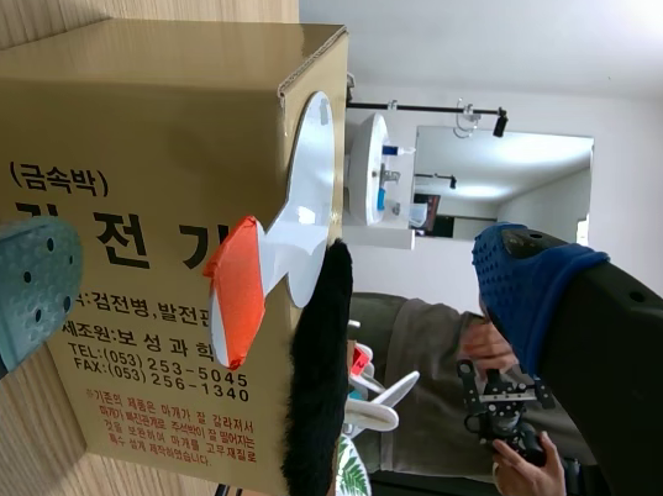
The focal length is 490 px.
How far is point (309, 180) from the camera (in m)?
0.14
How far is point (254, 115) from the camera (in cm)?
11.9
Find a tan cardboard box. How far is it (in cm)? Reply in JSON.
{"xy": [146, 132], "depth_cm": 12.8}
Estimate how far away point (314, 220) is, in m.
0.15
